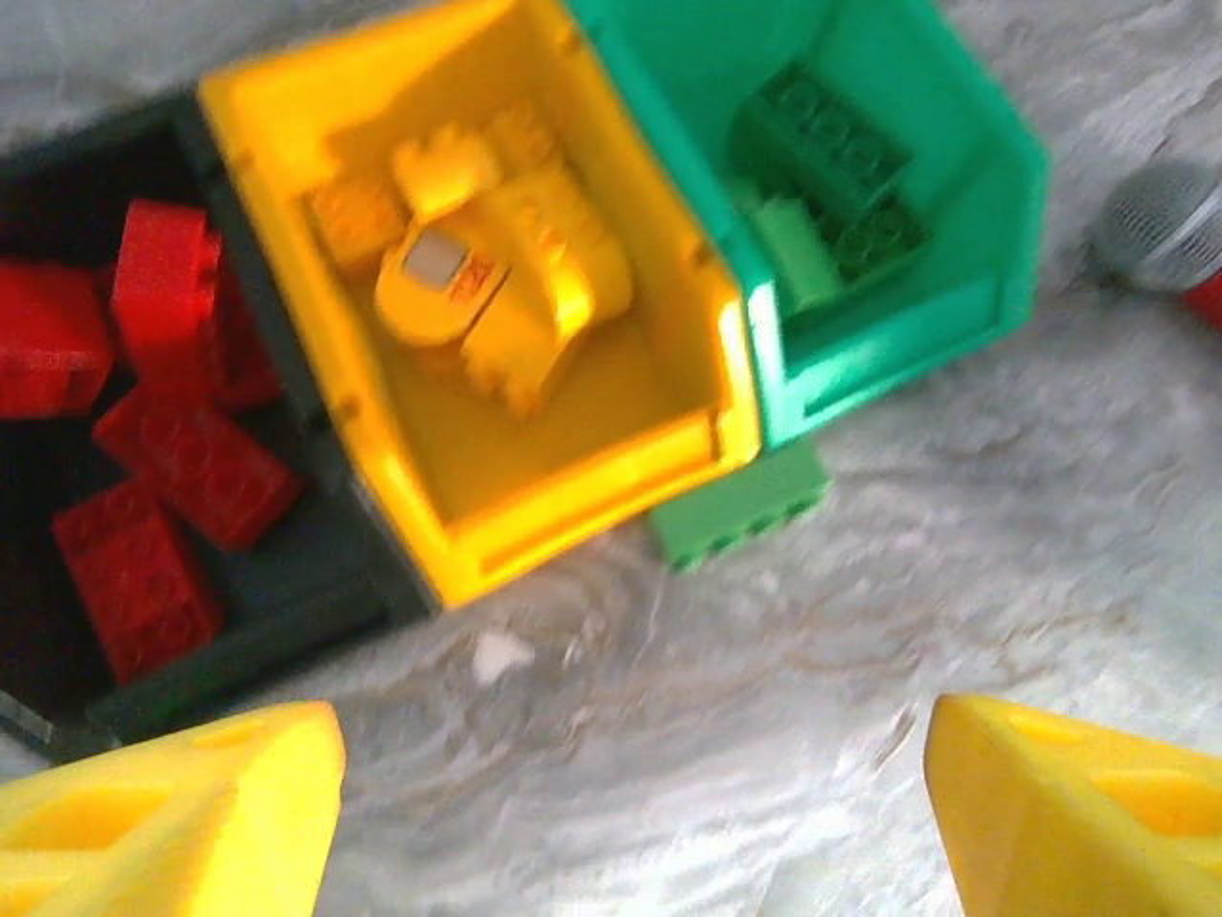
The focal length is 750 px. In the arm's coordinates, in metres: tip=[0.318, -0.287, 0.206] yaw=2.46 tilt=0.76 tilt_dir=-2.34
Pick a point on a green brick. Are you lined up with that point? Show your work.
Green brick: at (753, 501)
Going straight down, the gripper lands at: (590, 712)
Error right in the picture ≈ 0.054 m
Error up in the picture ≈ 0.070 m
Picture right, in the arm's axes = (cos(yaw), sin(yaw)) = (cos(2.46), sin(2.46)) = (-0.777, 0.630)
Picture up, in the arm's axes = (-sin(yaw), cos(yaw)) = (-0.630, -0.777)
Move = error right · picture right + error up · picture up = 0.054 · (-0.777, 0.630) + 0.070 · (-0.630, -0.777) = (-0.086, -0.020) m
New position = tip + move = (0.318, -0.287) + (-0.086, -0.020) = (0.232, -0.307) m
Length of the move = √((-0.086)² + (-0.020)²) = 0.088 m
Lined up (within 0.02 m)? 0.088 ≥ 0.02, so no
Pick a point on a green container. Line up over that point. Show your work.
Green container: at (961, 180)
Going straight down, the gripper lands at: (590, 712)
Error right in the picture ≈ 0.134 m
Error up in the picture ≈ 0.186 m
Picture right, in the arm's axes = (cos(yaw), sin(yaw)) = (cos(2.46), sin(2.46)) = (-0.777, 0.630)
Picture up, in the arm's axes = (-sin(yaw), cos(yaw)) = (-0.630, -0.777)
Move = error right · picture right + error up · picture up = 0.134 · (-0.777, 0.630) + 0.186 · (-0.630, -0.777) = (-0.221, -0.060) m
New position = tip + move = (0.318, -0.287) + (-0.221, -0.060) = (0.097, -0.347) m
Length of the move = √((-0.221)² + (-0.060)²) = 0.229 m
Lined up already (within 0.02 m)? 0.229 ≥ 0.02, so no
